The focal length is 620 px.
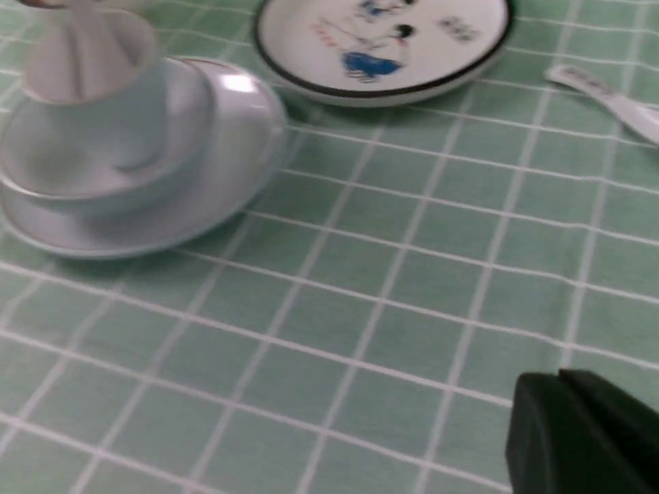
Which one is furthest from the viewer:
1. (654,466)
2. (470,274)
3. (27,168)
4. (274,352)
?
(27,168)

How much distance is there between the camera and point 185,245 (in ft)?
1.181

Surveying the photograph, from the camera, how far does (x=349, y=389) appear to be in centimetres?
29.5

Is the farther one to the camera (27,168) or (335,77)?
(335,77)

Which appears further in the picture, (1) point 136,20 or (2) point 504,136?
(2) point 504,136

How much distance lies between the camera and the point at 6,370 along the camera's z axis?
314 mm

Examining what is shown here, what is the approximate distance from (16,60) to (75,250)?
23.4 cm

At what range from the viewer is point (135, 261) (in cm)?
35.4

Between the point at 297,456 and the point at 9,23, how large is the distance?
0.447 metres

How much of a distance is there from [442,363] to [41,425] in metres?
0.192

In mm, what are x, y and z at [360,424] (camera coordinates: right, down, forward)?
(14, 81, 284)

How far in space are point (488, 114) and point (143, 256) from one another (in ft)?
0.778

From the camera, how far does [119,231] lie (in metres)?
0.347

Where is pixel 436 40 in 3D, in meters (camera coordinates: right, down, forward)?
(0.077, -0.149, 0.455)

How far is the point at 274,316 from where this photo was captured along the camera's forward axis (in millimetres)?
324

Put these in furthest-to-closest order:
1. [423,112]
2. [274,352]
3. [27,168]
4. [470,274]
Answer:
[423,112] > [27,168] > [470,274] > [274,352]

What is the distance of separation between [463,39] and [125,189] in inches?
10.35

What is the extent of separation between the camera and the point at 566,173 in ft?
1.227

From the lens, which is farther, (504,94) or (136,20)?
(504,94)

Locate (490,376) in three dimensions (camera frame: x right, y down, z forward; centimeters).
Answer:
(7.7, 6.2, 29.5)

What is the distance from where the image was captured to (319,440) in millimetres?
280

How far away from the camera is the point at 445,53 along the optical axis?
444mm

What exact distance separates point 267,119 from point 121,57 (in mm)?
91
